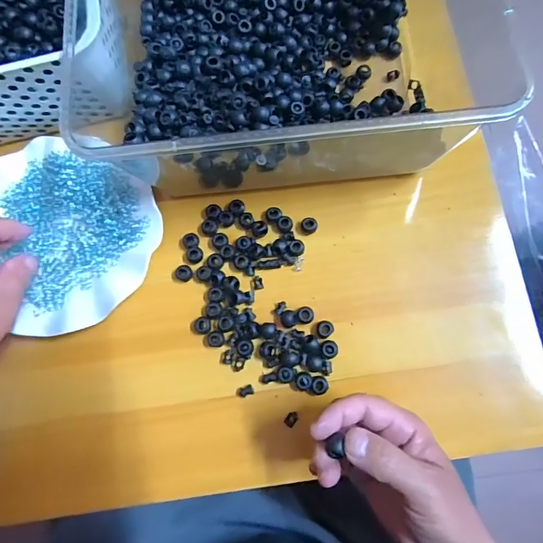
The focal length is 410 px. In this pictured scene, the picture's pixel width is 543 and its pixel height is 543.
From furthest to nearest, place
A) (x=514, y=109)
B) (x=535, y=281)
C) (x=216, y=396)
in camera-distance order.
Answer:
(x=535, y=281), (x=216, y=396), (x=514, y=109)

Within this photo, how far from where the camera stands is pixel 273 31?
1.268 ft

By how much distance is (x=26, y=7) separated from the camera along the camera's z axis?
382mm

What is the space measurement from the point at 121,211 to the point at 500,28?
5.770ft

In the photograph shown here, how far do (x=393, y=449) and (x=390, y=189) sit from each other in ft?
0.745

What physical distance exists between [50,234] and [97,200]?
0.055 meters

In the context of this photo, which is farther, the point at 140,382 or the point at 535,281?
the point at 535,281

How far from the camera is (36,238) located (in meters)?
0.393

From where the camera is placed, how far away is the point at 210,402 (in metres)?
0.368

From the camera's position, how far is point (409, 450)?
286 mm

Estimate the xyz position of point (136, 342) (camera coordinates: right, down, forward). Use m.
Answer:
(-0.122, 0.063, 0.379)

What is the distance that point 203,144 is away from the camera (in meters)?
0.254

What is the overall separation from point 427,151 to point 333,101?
4.08 inches

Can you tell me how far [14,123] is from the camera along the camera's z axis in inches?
14.95

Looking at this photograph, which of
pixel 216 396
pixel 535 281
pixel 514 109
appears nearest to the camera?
pixel 514 109

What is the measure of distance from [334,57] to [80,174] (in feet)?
0.910

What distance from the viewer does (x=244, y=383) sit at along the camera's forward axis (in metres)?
0.365

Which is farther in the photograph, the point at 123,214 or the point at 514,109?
the point at 123,214

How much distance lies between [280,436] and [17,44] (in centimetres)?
42.6

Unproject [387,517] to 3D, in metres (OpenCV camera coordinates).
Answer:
(0.085, 0.179, 0.309)

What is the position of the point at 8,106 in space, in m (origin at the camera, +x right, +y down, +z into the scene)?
(-0.229, -0.144, 0.357)

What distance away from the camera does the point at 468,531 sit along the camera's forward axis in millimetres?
277
